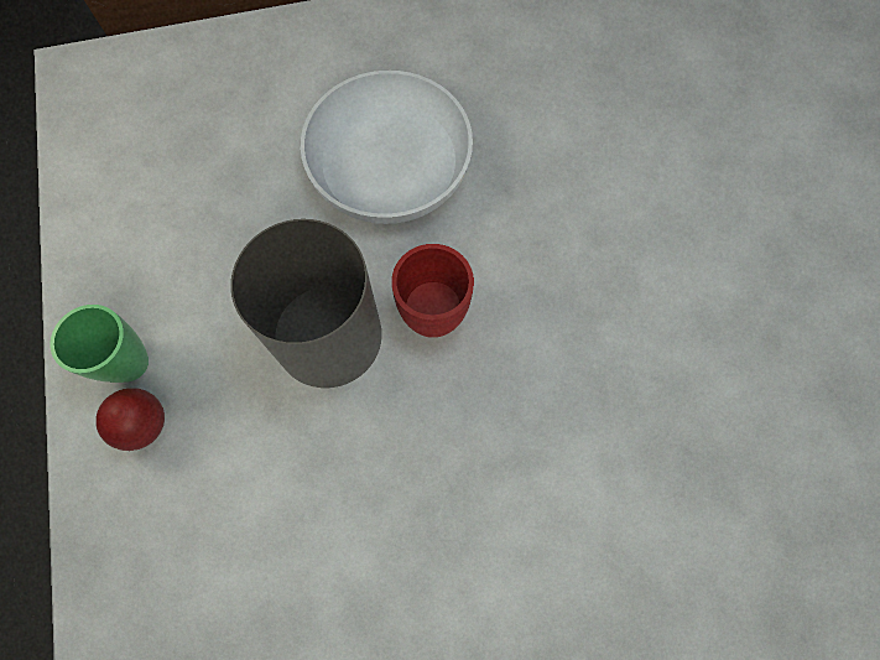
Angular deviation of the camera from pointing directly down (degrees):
19 degrees
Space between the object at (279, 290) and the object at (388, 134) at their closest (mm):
50 millimeters
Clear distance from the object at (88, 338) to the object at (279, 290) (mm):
84 millimeters
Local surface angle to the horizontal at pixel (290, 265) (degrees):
90 degrees
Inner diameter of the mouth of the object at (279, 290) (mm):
78 millimeters
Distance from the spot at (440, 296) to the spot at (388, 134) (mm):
153 millimeters
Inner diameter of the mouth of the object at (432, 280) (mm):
49 millimeters
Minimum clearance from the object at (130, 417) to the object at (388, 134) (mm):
189 millimeters
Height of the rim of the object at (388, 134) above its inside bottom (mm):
26 millimeters
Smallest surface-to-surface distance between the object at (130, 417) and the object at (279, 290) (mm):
83 millimeters
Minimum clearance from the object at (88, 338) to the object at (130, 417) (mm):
8 millimeters
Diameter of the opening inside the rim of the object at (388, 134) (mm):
129 millimeters
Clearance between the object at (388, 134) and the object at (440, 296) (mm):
41 millimeters
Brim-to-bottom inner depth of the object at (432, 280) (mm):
50 millimeters
